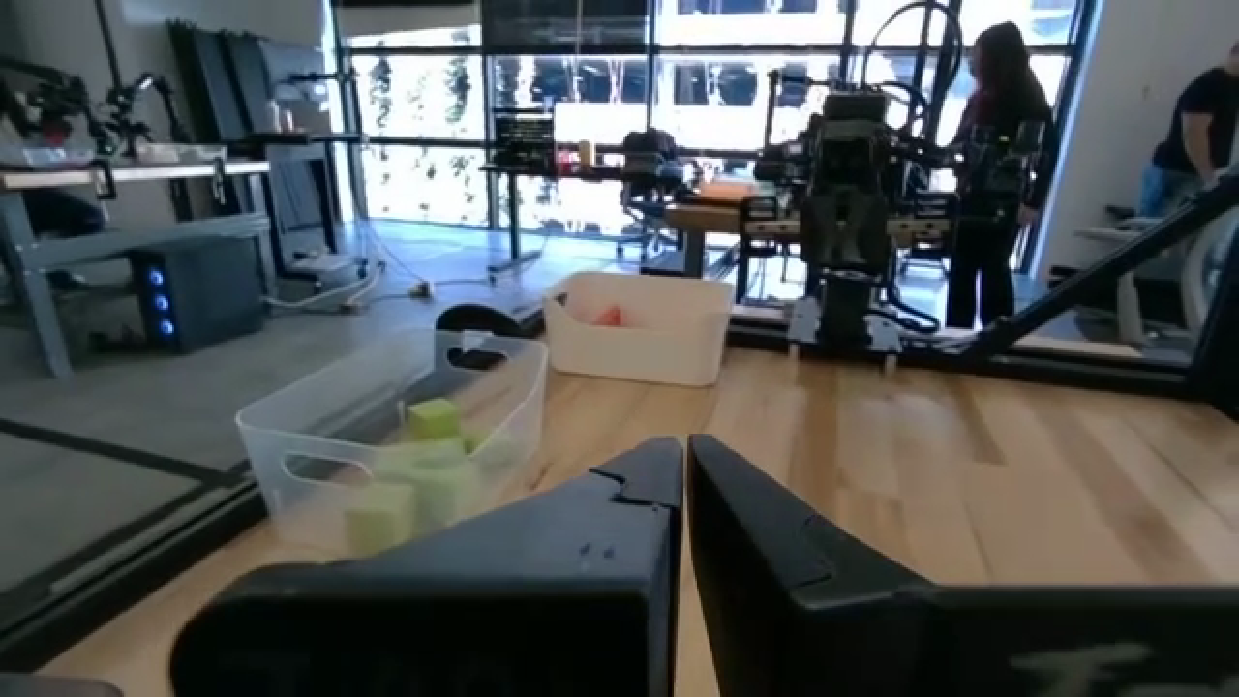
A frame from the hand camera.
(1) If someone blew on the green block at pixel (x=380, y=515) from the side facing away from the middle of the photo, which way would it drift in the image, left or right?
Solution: Right
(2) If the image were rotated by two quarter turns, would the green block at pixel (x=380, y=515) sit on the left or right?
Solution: Right
